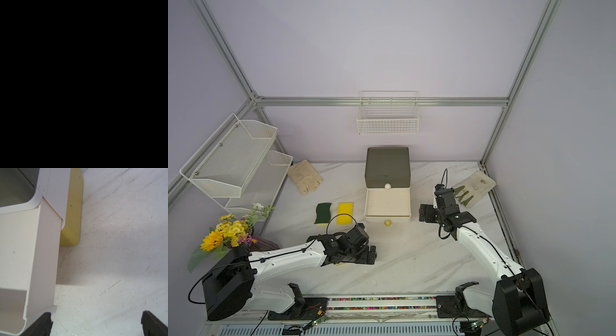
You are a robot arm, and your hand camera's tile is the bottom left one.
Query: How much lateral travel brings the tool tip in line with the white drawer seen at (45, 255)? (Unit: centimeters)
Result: left 7.2
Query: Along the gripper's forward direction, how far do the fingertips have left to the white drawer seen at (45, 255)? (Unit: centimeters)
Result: 6.8
